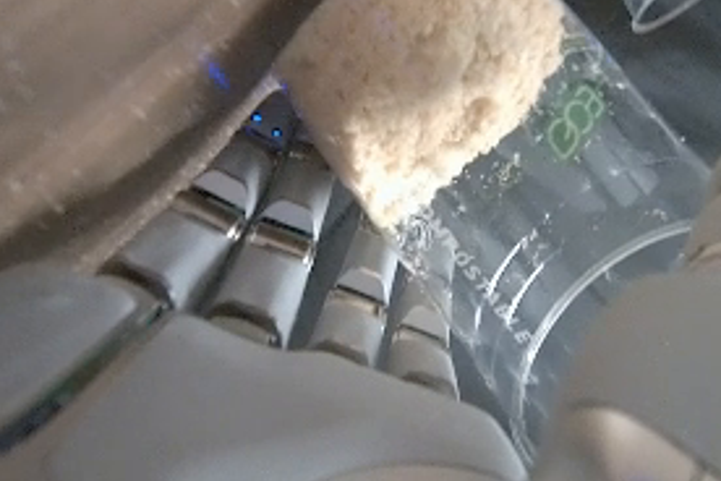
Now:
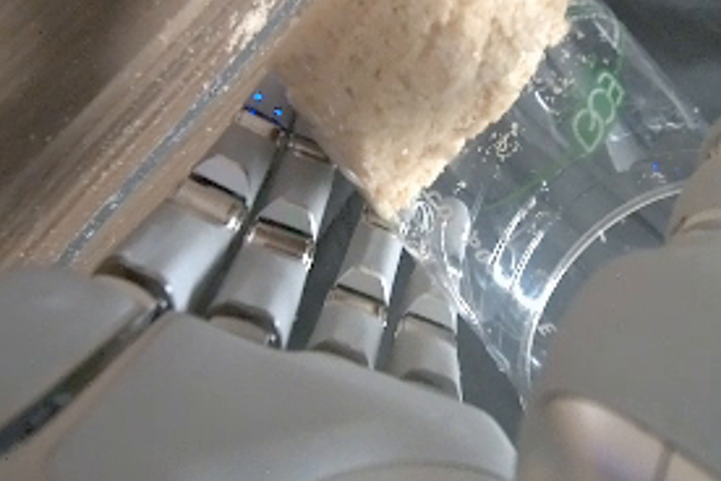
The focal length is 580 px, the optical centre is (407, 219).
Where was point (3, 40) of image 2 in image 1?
[69, 240]
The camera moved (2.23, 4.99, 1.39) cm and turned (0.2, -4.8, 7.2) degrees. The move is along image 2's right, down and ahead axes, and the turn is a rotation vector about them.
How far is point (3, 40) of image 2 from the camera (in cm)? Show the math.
Same point in image 1: (69, 240)
Lens distortion: small, but non-square pixels can throw off triangulation
Estimated depth ≈ 12.6 cm
